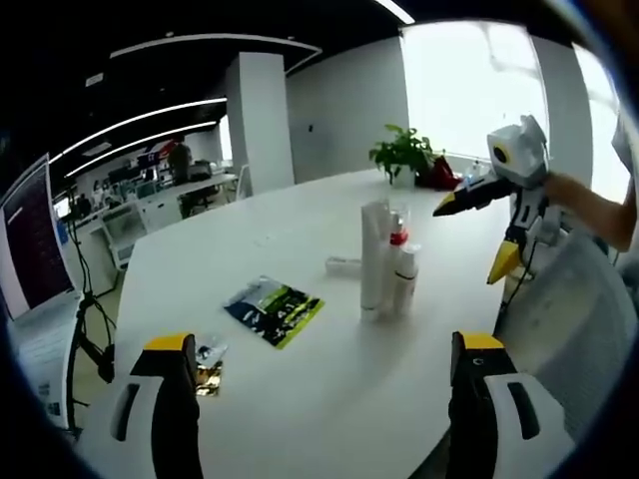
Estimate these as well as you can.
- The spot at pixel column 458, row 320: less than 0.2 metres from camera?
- no
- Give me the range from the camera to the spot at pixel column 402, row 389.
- 0.20 metres
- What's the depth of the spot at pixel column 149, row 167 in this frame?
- 3.20 metres
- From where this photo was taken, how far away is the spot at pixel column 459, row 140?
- 1.85 metres
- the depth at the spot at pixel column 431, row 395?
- 0.18 metres
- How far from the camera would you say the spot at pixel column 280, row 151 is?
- 2.91 metres
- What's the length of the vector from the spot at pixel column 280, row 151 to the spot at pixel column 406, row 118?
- 1.84 metres
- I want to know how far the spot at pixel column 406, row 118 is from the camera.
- 2.17 metres
